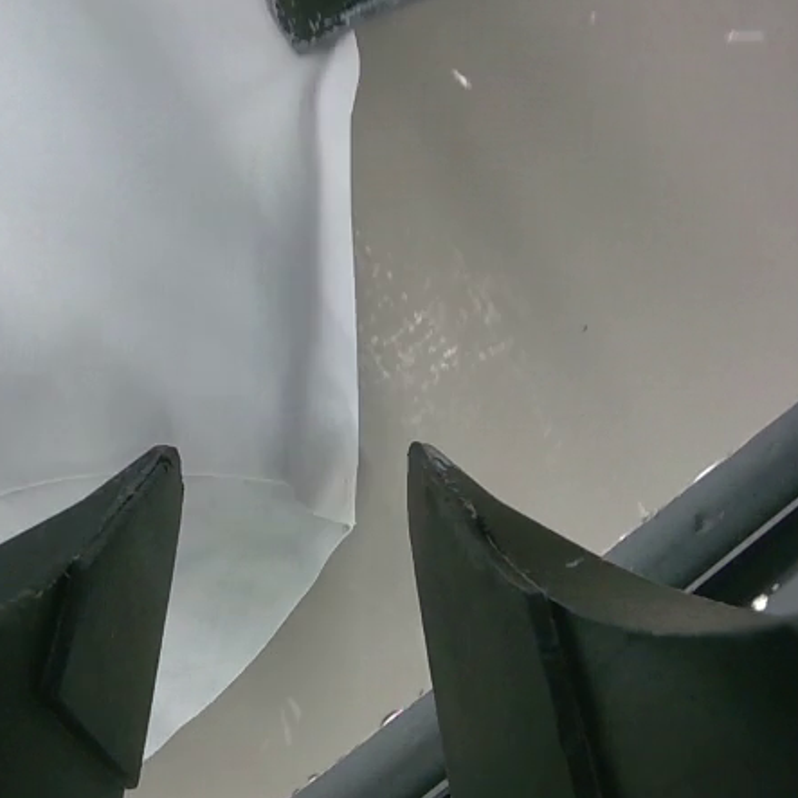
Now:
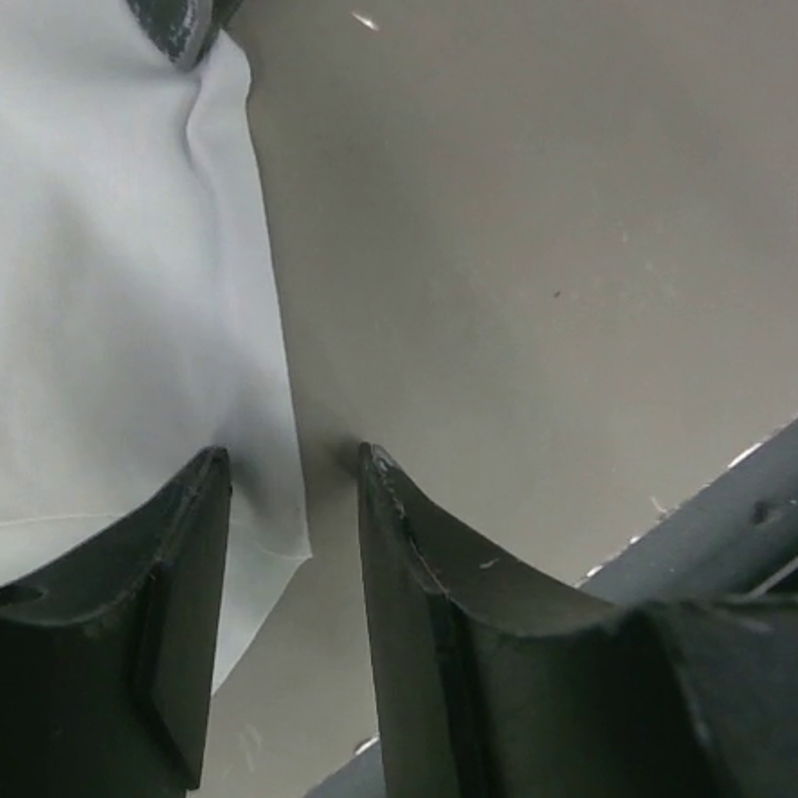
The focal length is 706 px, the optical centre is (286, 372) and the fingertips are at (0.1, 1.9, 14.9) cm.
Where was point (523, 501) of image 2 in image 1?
[539, 499]
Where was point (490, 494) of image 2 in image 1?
[513, 492]
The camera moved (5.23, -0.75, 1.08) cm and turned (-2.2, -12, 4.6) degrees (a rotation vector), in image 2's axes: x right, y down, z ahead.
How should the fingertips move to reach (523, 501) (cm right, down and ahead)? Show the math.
Match in image 1: (539, 499)
Lens distortion: small
Corrected for the turn = (539, 499) rotated by (2.2, 12, -4.6) degrees = (730, 454)
Disparity in x = 730 − 523 = 207 px
Pixels from centre = 730 − 286 = 444 px
Depth = (focal length × move right − pixels from centre × move ahead) / disparity = (706 × 5.23 − 444 × 1.08) / 207 = (3692.38 − 479.52) / 207 = 3212.86 / 207 = 15.5 cm
Right of the camera = (x − centre x) × depth / focal length = (523 − 286) × 15.5 / 706 = 5.2 cm
Down from the camera = (y − centre y) × depth / focal length = (501 − 372) × 15.5 / 706 = 2.8 cm
From the fingertips = (right, down, depth) − fingertips = (5.2, 2.8, 15.5) − (0.1, 1.9, 14.9) = (5.1, 0.9, 0.6) cm
Between the fingers? no
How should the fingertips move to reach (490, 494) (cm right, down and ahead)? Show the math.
Match in image 1: (513, 492)
Lens distortion: small
Corrected for the turn = (513, 492) rotated by (2.2, 12, -4.6) degrees = (698, 448)
Disparity in x = 698 − 490 = 208 px
Pixels from centre = 698 − 286 = 412 px
Depth = (focal length × move right − pixels from centre × move ahead) / disparity = (706 × 5.23 − 412 × 1.08) / 208 = (3692.38 − 444.96) / 208 = 3247.42 / 208 = 15.6 cm
Right of the camera = (x − centre x) × depth / focal length = (490 − 286) × 15.6 / 706 = 4.5 cm
Down from the camera = (y − centre y) × depth / focal length = (494 − 372) × 15.6 / 706 = 2.7 cm
From the fingertips = (right, down, depth) − fingertips = (4.5, 2.7, 15.6) − (0.1, 1.9, 14.9) = (4.4, 0.8, 0.7) cm
Between the fingers? maybe
